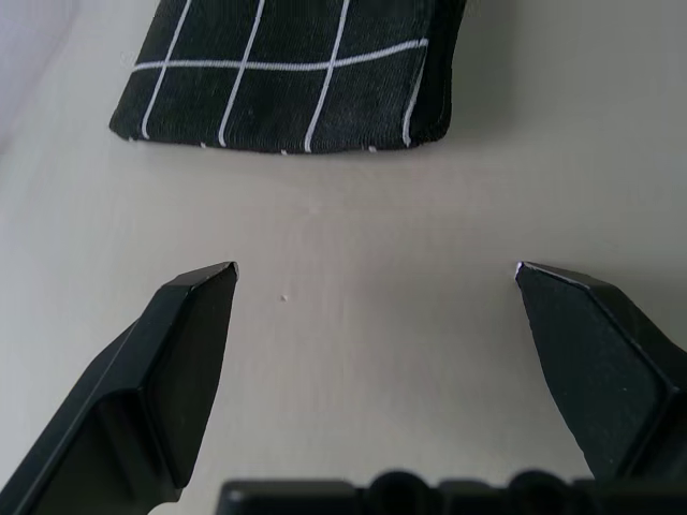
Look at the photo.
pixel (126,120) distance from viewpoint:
180 millimetres
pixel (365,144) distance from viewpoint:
125 millimetres
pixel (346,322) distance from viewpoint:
123 millimetres
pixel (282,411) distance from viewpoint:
121 millimetres
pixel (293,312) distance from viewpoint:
131 millimetres
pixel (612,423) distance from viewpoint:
68 millimetres
